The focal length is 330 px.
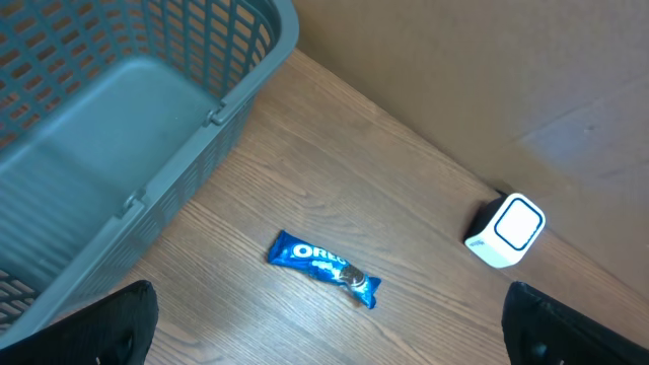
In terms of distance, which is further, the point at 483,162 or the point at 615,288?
the point at 615,288

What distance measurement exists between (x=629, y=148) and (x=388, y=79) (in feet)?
1.314

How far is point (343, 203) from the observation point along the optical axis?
603mm

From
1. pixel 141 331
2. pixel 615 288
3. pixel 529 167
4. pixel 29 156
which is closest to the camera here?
pixel 141 331

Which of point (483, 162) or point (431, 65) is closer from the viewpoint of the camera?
point (431, 65)

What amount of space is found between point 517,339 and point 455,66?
1.799 ft

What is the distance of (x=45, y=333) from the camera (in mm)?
65

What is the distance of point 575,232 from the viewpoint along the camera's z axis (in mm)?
697

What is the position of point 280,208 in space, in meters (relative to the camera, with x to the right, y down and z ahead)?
(-0.079, 0.041, 0.566)

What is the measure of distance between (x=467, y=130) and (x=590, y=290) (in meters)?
0.461

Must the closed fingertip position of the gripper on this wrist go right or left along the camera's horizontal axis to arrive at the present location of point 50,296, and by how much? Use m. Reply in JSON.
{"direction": "left", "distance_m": 0.184}

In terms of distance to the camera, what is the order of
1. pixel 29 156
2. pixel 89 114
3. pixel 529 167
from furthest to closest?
pixel 529 167
pixel 89 114
pixel 29 156

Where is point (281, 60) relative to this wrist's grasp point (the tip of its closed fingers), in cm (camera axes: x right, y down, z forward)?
(-4.4, -15.7, 23.2)

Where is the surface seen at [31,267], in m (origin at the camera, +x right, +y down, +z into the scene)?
(-0.394, 0.111, 0.435)

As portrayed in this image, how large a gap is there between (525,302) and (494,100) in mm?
562

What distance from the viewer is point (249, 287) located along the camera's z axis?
51.3 cm

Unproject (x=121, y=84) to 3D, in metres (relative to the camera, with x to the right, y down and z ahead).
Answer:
(-0.339, -0.165, 0.538)

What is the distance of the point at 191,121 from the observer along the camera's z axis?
55.5 centimetres

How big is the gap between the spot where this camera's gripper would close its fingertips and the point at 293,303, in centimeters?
45.9

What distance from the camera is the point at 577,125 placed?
1.684ft

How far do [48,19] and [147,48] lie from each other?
0.165m

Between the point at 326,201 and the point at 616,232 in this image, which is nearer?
the point at 326,201

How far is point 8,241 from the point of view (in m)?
0.436

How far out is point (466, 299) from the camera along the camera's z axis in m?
0.617

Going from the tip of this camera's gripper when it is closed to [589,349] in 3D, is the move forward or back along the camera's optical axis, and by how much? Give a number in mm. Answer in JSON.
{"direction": "back", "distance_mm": 34}

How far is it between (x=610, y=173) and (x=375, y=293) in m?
0.444

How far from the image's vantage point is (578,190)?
0.607 meters
